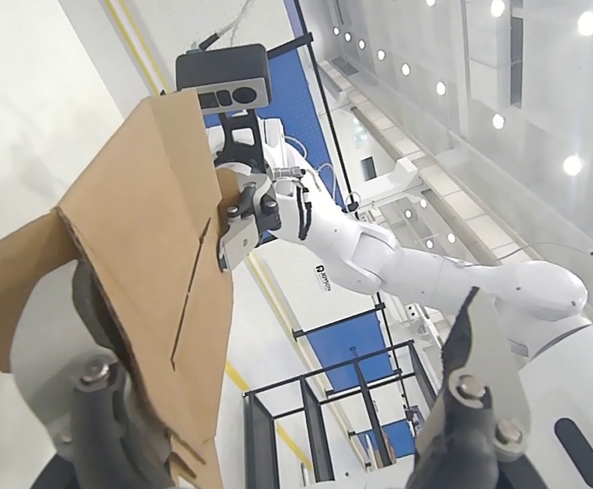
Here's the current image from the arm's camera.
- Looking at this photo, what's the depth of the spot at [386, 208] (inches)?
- Approximately 255.4 in.
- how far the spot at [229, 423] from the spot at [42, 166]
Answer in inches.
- Approximately 75.2 in.
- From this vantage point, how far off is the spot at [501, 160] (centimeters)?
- Approximately 518.0 cm.
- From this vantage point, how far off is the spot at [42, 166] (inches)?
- Approximately 13.3 in.
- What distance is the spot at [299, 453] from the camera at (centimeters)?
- Approximately 287.3 cm.
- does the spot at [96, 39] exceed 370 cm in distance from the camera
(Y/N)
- N.
